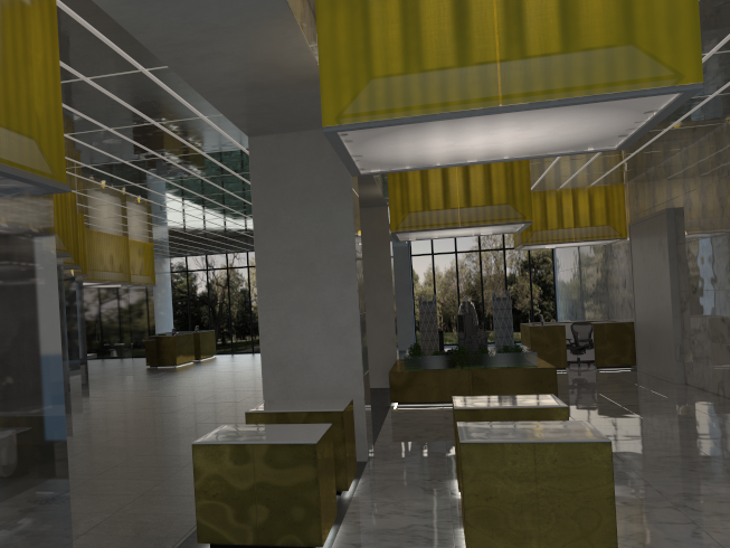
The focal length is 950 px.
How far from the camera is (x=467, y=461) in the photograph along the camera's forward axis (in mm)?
9645

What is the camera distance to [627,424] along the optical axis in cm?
1984

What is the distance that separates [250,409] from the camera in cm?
1300

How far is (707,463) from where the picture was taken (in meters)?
15.3

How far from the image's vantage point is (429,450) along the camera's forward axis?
16.9 meters

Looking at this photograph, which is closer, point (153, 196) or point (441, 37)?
point (441, 37)

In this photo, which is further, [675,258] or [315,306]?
[675,258]

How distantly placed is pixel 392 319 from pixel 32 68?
21.2 m

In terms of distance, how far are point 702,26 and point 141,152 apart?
33.1 feet

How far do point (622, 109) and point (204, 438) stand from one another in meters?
5.07

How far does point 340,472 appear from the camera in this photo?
12.7 m

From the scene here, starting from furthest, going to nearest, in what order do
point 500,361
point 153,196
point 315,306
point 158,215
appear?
point 158,215 > point 153,196 > point 500,361 > point 315,306

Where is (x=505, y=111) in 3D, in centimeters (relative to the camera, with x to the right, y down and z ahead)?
(117, -142, 914)

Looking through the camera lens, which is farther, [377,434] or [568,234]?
[568,234]

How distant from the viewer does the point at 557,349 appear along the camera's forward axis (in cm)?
3396

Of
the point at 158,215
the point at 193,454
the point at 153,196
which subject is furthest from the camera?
the point at 158,215

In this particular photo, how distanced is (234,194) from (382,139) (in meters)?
18.2

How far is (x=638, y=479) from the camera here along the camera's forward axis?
14.1m

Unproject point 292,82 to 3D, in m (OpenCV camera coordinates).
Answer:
(-0.91, -2.43, 12.46)

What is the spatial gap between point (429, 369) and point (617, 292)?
14.4 metres

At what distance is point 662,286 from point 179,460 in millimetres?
17044

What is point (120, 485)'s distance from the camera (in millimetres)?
13635

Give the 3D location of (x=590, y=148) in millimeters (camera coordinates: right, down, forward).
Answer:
(2460, -1422, 12189)
